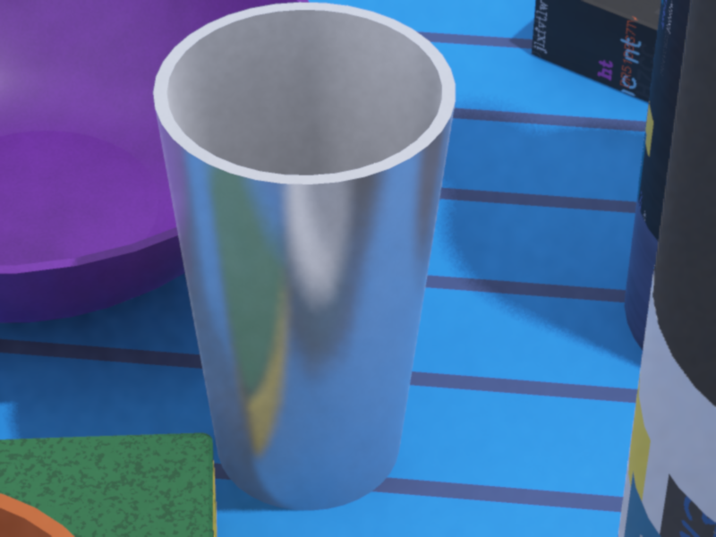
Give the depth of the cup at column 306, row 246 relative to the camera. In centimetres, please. 47 cm
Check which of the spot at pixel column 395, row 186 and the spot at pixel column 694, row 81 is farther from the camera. the spot at pixel column 395, row 186
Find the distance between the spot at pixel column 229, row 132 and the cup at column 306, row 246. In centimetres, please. 6 cm
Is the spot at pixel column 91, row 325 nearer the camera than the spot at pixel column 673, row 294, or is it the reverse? the spot at pixel column 673, row 294
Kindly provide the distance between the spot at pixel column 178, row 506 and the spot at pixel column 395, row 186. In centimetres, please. 10 cm
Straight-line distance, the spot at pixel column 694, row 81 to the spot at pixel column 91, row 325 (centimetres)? 29 cm
